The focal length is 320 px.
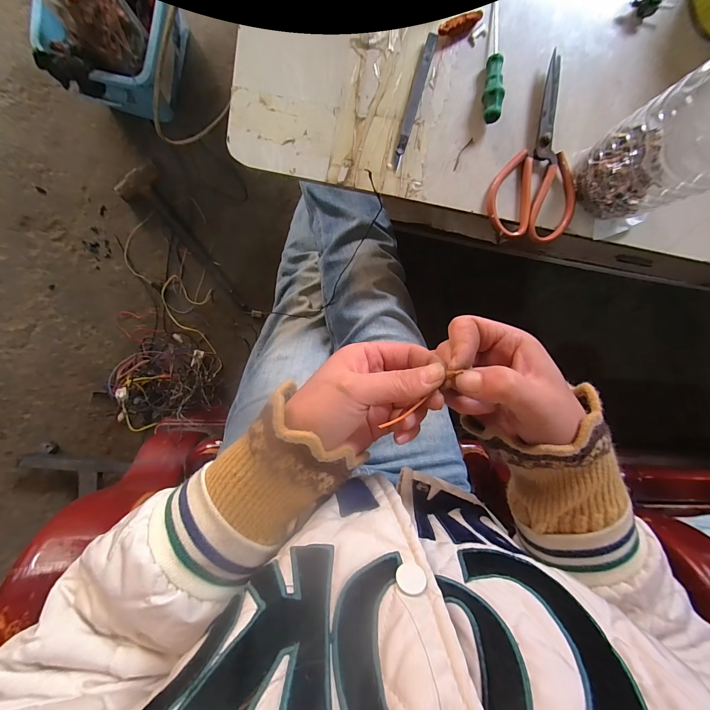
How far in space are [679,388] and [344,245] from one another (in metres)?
1.047

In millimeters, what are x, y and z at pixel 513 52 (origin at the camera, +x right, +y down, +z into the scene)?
(185, -352, 378)

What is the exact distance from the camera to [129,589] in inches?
7.45

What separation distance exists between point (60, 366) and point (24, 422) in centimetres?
16.0

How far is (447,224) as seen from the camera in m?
0.719

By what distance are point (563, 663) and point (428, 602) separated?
7.1cm

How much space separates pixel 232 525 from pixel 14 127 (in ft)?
3.341

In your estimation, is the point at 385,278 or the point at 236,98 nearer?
the point at 236,98

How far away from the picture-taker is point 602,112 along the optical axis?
0.388m

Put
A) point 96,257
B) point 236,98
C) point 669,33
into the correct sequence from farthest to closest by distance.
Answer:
point 96,257
point 669,33
point 236,98

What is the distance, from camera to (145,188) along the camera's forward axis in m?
0.718

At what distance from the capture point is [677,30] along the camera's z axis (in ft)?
1.249

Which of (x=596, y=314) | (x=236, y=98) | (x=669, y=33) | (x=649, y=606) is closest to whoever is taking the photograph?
(x=649, y=606)

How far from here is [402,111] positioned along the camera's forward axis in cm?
36.1

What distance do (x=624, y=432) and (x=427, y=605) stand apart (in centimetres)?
108.3

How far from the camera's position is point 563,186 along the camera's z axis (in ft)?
1.276

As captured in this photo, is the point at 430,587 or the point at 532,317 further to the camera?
the point at 532,317

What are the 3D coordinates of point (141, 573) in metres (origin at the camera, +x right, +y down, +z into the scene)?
(-0.125, 0.127, 0.189)

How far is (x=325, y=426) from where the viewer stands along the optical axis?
0.617ft

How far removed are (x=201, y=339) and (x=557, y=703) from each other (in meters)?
0.808

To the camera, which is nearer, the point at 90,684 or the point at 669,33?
the point at 90,684

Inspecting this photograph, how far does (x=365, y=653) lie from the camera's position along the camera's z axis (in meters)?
0.139

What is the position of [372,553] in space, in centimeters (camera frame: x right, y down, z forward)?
(0.9, 10.7, 17.4)
